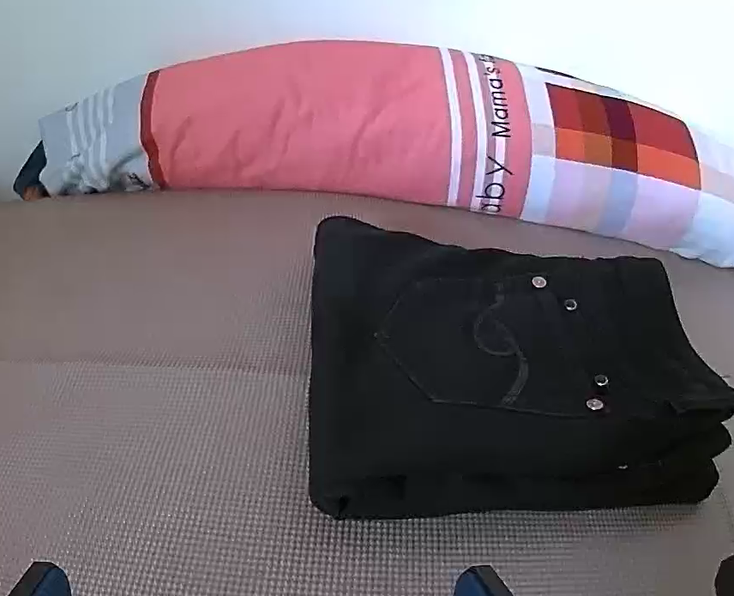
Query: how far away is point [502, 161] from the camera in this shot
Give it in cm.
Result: It's roughly 47.4 centimetres from the lens.
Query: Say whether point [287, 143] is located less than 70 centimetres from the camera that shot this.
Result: yes
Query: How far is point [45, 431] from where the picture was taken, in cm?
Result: The camera is 25.9 centimetres from point [45, 431].
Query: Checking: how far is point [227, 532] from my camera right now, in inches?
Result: It's about 8.9 inches away.
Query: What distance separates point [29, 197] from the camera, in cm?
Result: The depth is 53.2 centimetres.
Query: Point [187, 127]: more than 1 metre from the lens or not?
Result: no
